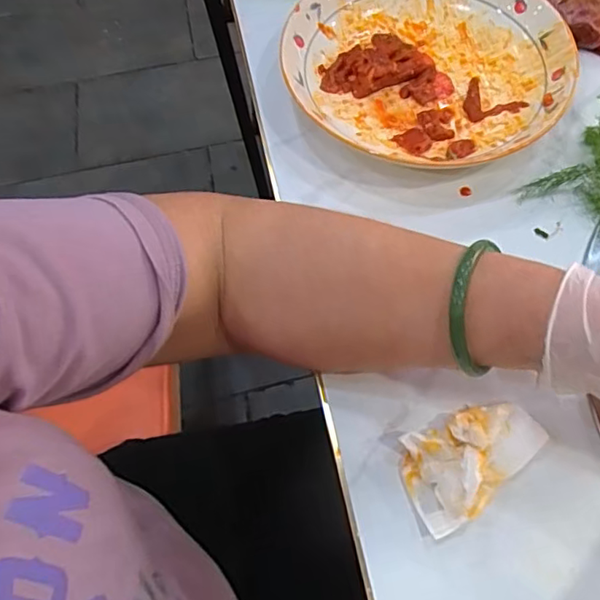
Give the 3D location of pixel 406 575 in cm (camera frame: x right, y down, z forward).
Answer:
(5.8, 14.3, 31.6)

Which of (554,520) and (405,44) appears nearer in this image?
(554,520)

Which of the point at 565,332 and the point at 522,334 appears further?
the point at 522,334

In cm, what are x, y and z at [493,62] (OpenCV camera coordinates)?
(16.2, -20.0, 43.5)

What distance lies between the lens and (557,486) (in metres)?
0.32

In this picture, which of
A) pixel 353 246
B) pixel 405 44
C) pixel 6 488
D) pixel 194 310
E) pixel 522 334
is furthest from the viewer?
pixel 405 44

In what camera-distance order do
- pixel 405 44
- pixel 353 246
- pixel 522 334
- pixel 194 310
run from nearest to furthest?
pixel 522 334 < pixel 353 246 < pixel 194 310 < pixel 405 44

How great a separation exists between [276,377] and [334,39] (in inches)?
30.41

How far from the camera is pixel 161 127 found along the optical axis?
1255mm

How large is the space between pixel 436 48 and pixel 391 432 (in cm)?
31.6

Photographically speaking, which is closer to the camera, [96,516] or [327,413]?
[96,516]

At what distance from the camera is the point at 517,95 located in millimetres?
416

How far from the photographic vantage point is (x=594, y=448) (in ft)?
1.09

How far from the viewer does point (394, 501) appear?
33.1cm

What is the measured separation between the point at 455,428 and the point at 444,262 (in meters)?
0.10

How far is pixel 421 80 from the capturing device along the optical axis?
0.43 metres

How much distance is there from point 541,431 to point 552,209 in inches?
6.36

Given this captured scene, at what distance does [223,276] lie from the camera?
32.5 cm

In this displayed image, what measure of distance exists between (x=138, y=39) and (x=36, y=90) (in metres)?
0.31

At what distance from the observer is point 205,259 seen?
32.4cm

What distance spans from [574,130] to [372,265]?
243 millimetres

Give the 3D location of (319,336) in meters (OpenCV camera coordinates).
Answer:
(0.012, 0.019, 0.320)

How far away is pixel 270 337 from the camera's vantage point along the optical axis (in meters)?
0.33
